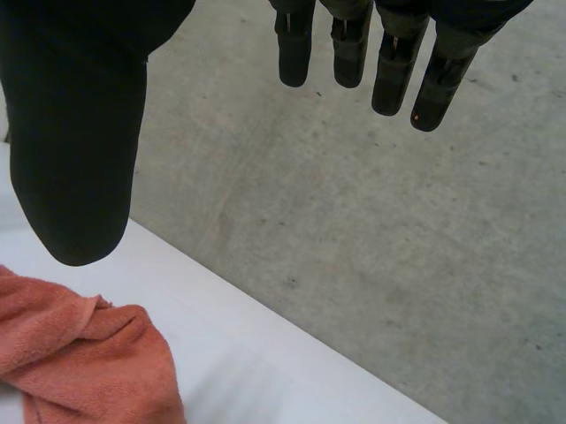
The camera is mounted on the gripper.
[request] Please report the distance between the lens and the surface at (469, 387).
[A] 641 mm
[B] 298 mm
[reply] A
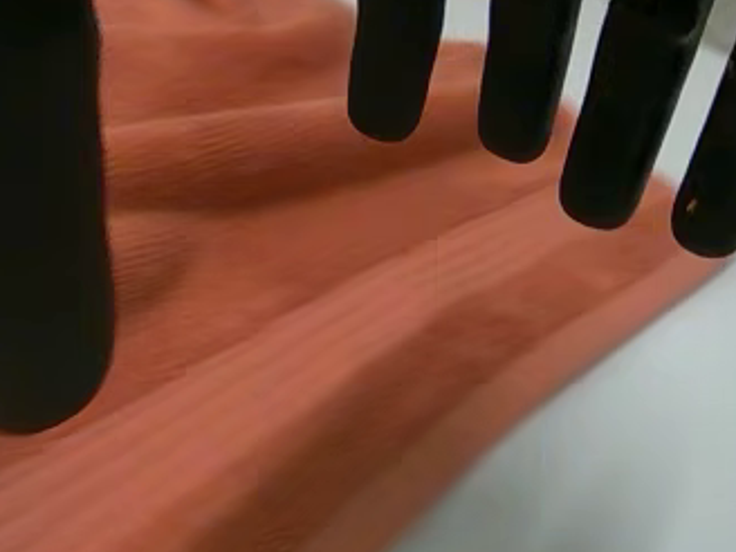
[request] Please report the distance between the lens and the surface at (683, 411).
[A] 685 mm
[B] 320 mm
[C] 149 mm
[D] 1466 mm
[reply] B
